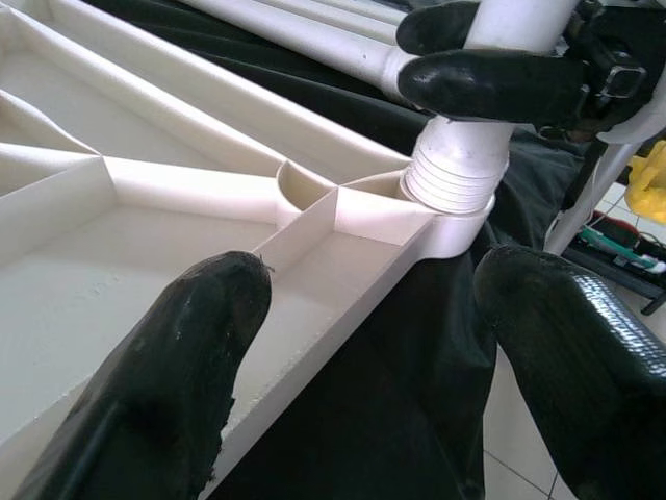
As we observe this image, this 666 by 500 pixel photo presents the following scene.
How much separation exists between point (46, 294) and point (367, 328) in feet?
0.513

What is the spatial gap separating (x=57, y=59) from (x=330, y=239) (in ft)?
0.943

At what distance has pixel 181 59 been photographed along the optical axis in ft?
1.079

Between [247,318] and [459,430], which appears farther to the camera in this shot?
[459,430]

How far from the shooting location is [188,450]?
0.206 ft

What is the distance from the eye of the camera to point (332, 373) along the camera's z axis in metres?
0.201

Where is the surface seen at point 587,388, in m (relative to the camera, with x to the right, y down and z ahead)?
(0.038, 0.022, 0.064)

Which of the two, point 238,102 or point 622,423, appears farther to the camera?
point 238,102

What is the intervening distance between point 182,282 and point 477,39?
16.8cm

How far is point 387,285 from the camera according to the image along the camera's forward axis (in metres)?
0.229

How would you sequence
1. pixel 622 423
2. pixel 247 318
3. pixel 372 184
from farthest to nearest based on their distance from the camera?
pixel 372 184
pixel 247 318
pixel 622 423

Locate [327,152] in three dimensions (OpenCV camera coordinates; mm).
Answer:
(-7, -66, 294)

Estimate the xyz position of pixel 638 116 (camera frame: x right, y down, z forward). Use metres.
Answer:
(0.127, -0.055, 0.178)

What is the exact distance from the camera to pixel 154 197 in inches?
9.20

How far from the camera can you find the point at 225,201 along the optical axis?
234mm

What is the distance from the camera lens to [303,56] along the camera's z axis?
1.423 feet

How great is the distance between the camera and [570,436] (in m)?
0.067

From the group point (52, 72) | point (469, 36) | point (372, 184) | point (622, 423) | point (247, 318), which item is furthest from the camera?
point (52, 72)

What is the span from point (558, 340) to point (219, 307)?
0.188 feet

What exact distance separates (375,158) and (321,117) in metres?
0.050

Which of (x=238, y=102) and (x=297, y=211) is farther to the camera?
(x=238, y=102)

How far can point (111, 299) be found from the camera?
7.88 inches

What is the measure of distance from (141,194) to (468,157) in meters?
0.178
